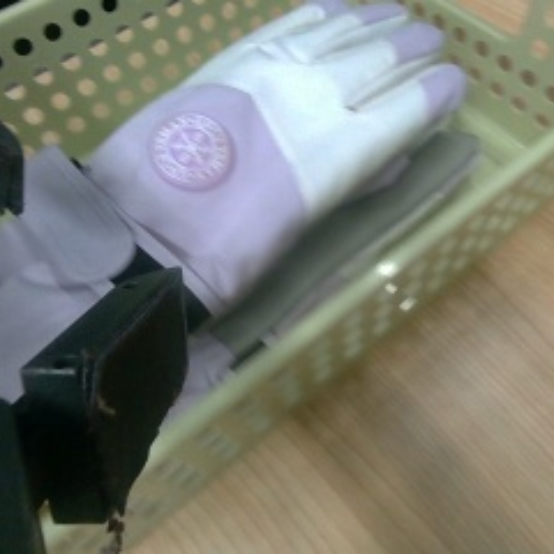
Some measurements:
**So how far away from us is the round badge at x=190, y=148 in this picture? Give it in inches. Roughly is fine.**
Around 7 inches.

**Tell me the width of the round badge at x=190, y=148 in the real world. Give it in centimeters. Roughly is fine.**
Around 3 centimeters.

